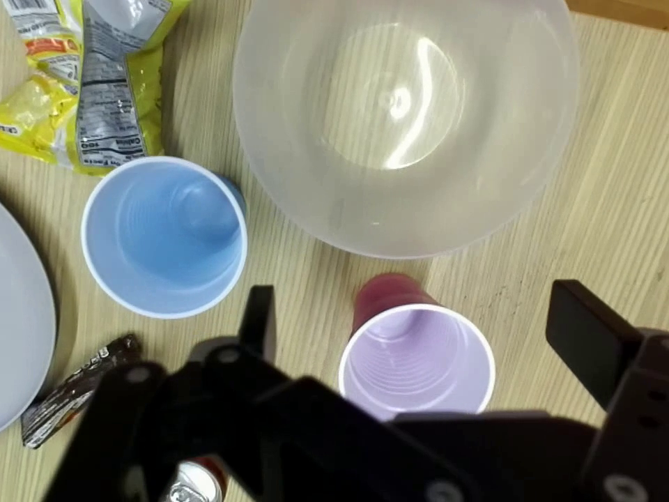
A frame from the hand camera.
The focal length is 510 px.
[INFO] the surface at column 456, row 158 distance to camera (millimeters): 388
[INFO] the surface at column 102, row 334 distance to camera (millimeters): 423
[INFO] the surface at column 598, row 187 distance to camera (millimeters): 404
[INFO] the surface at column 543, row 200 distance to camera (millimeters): 405
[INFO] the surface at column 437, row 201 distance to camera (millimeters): 368
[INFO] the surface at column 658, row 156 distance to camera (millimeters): 399
